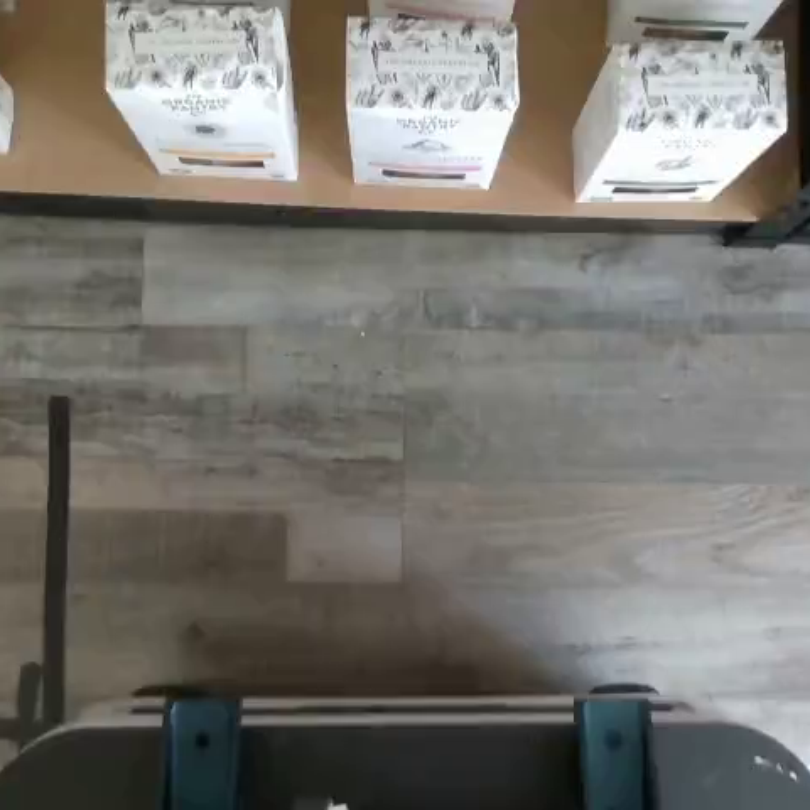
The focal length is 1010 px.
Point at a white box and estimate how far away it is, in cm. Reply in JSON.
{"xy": [429, 83], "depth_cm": 71.6}
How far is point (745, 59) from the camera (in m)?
0.72
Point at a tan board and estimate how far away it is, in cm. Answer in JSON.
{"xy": [73, 147], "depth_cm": 88.8}
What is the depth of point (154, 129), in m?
0.78
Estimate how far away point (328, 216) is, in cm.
93.8
